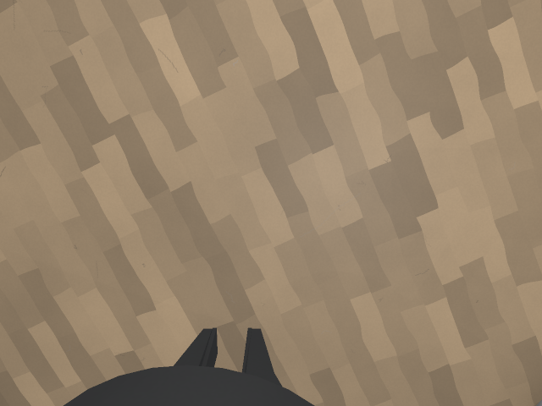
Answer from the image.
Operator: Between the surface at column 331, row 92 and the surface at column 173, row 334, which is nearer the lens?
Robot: surface at column 331, row 92
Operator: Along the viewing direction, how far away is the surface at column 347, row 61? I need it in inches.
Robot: 6.8
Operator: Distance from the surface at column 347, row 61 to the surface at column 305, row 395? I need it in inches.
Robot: 6.3
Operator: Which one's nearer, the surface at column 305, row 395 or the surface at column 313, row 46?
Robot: surface at column 313, row 46
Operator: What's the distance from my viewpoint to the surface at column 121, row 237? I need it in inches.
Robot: 7.6
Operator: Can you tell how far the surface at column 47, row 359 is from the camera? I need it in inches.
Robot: 8.2
